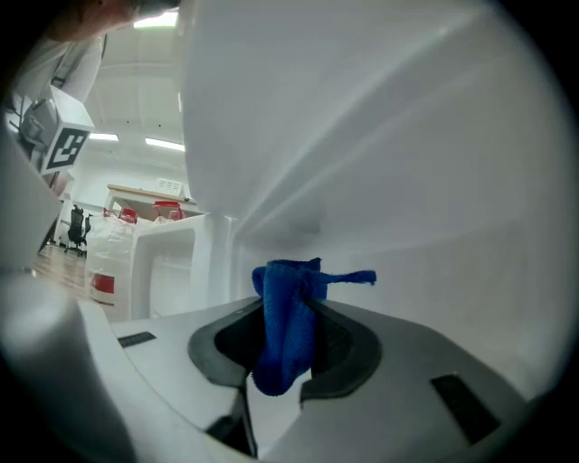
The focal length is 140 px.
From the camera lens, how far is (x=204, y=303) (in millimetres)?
113

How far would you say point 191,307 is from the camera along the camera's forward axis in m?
0.121

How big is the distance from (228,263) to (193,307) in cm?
6.8

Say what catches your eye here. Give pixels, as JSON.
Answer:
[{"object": "bunched blue cloth", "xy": [288, 330]}]

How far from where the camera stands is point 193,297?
0.120 meters

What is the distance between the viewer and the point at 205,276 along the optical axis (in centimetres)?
12.1

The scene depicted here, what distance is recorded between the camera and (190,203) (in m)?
0.794

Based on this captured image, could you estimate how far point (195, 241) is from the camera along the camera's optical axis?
138 mm

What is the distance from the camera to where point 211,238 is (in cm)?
13.3

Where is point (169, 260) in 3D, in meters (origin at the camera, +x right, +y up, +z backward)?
(-0.218, -0.059, -0.195)

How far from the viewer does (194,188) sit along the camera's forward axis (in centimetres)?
11.1

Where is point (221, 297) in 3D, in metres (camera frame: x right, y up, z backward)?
(-0.068, -0.068, -0.116)

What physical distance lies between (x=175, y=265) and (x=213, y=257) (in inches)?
5.32
